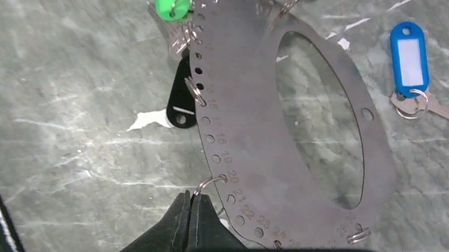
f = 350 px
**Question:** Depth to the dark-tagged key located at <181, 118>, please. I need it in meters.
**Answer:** 0.228m or so.

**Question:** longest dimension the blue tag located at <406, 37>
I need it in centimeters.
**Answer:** About 5.0cm.

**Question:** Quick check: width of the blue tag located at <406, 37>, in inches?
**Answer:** Looks like 0.8in.

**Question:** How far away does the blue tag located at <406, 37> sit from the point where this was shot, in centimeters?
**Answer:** 21.9cm or so.

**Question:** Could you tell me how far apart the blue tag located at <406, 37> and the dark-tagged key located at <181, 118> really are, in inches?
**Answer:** My estimate is 6.1in.

